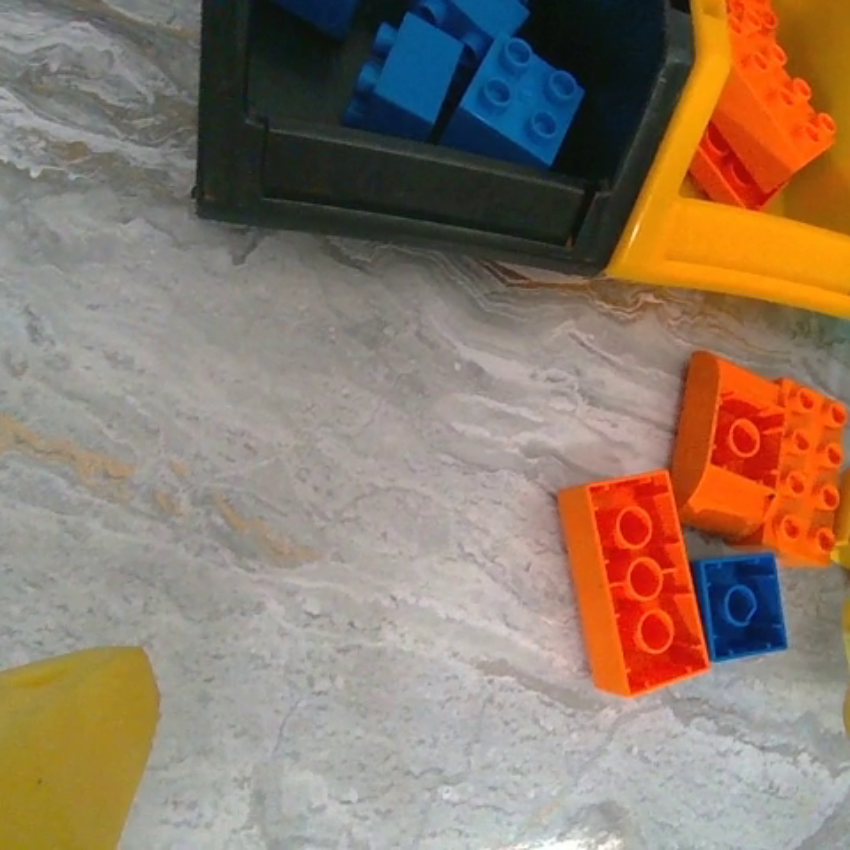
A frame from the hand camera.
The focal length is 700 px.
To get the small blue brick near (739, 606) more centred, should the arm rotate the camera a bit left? no
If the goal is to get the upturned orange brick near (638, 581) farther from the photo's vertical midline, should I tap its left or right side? left
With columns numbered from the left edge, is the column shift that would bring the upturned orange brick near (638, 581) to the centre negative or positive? negative
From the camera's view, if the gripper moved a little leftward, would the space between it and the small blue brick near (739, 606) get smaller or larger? larger
